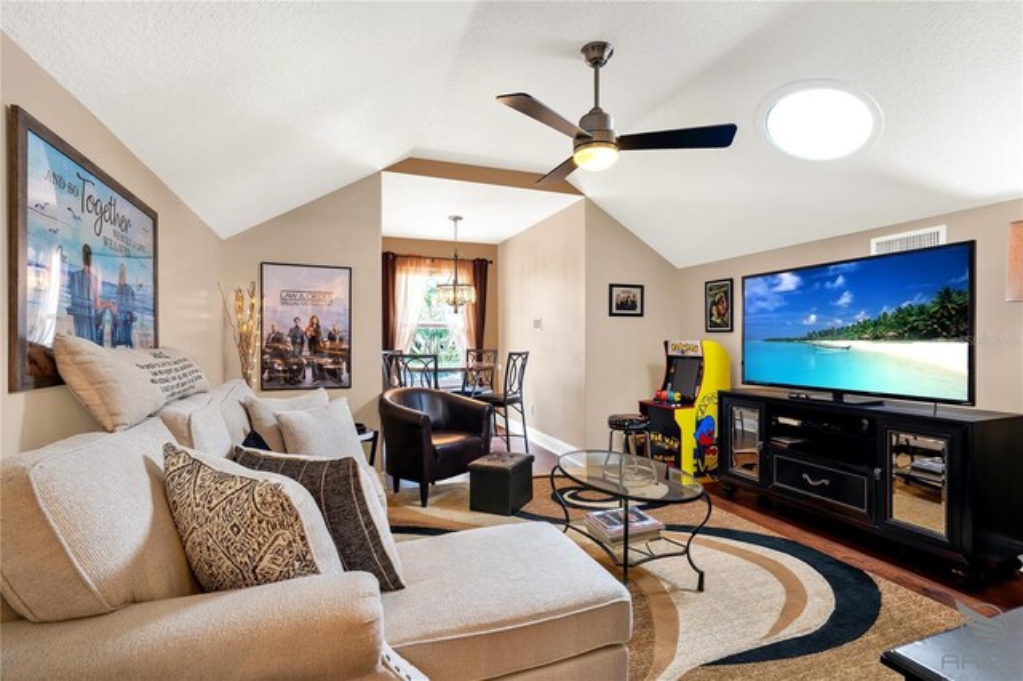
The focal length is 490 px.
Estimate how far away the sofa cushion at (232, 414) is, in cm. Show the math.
Edges: (218, 385), (242, 440)
Physical size ≈ 26.3 cm
Size in pixels = √((242 − 218)² + (440 − 385)²) = 60 px
Distance = focal length × physical size / size in pixels = 490 × 26.3 / 60 = 214.8 cm
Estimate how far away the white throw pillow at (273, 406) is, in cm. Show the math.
Edges: (244, 400), (329, 400)
Physical size ≈ 38.9 cm
Size in pixels = 329 − 244 = 85 px
Distance = focal length × physical size / size in pixels = 490 × 38.9 / 85 = 224.2 cm
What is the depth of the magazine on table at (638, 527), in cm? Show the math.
Edges: (586, 529), (662, 523)
Physical size ≈ 38.3 cm
Size in pixels = √((662 − 586)² + (529 − 523)²) = 76 px
Distance = focal length × physical size / size in pixels = 490 × 38.3 / 76 = 246.9 cm
